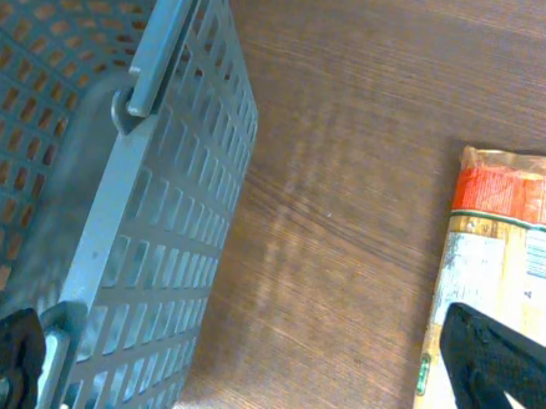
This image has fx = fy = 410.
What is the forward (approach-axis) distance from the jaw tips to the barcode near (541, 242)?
8 in
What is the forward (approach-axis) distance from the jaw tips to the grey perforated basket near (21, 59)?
13 in
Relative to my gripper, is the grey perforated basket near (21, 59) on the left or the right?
Left
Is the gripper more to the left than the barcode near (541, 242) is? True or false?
True
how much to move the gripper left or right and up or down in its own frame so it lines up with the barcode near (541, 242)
Right: 10 in, down: 5 in
